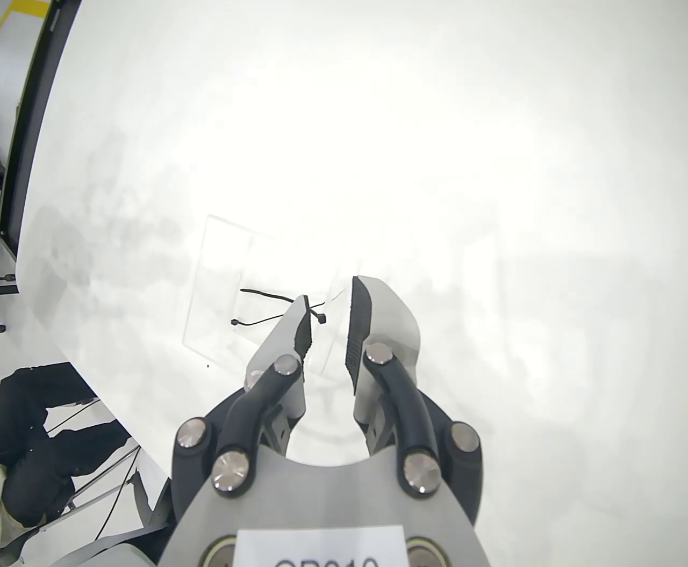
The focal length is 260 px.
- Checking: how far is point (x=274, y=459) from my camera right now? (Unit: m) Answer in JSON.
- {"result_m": 0.063}
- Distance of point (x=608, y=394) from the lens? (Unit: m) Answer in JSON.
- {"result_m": 0.136}
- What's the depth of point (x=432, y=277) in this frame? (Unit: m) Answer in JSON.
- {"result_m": 0.164}
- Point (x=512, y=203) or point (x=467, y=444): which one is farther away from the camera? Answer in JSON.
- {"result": "point (x=512, y=203)"}
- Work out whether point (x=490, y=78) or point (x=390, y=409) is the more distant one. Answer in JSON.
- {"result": "point (x=490, y=78)"}
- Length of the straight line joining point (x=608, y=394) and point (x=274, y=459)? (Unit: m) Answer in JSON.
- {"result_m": 0.185}
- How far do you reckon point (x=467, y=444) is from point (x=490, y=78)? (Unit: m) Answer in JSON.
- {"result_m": 0.193}
